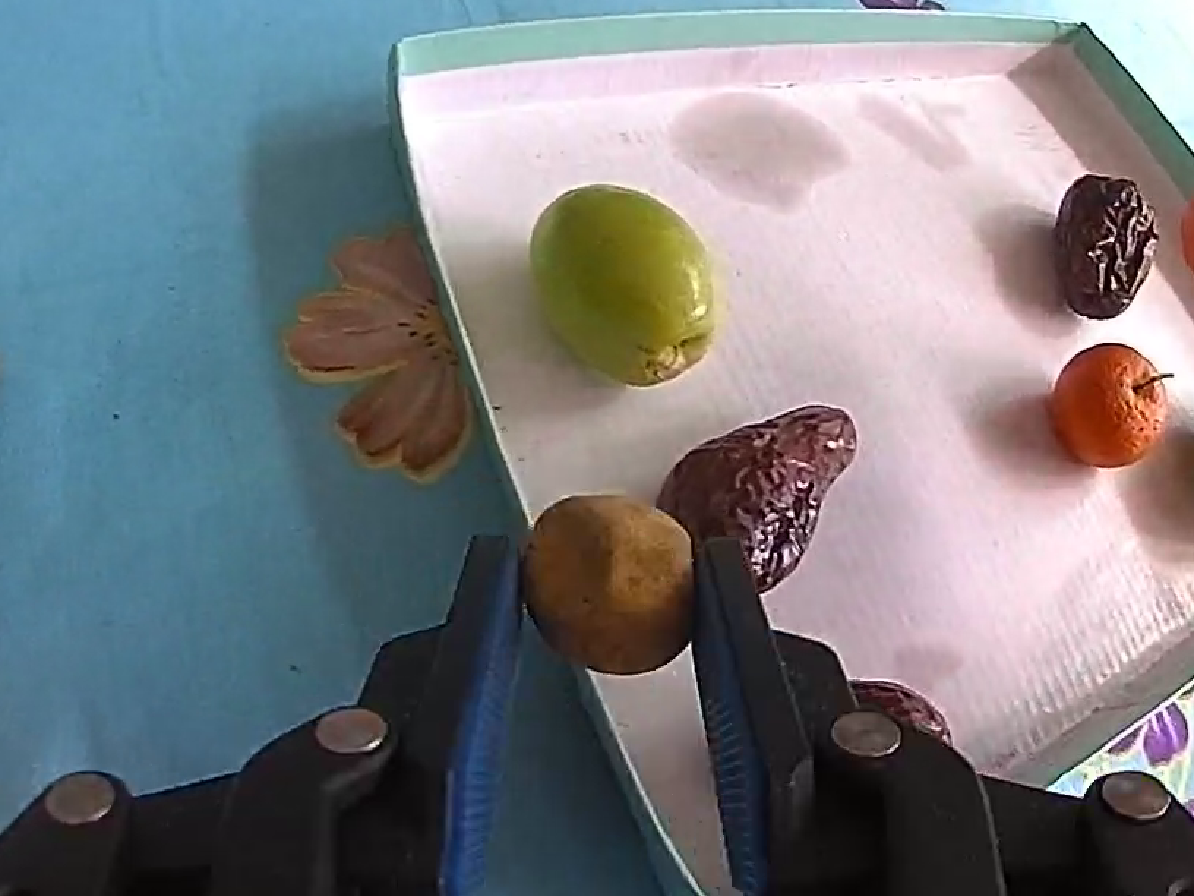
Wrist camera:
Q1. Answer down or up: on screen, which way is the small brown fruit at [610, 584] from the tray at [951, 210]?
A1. down

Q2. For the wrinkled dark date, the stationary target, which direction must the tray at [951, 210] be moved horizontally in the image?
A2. left

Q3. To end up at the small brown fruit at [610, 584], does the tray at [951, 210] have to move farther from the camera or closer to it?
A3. closer

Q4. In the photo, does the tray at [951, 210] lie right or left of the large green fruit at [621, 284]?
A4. right

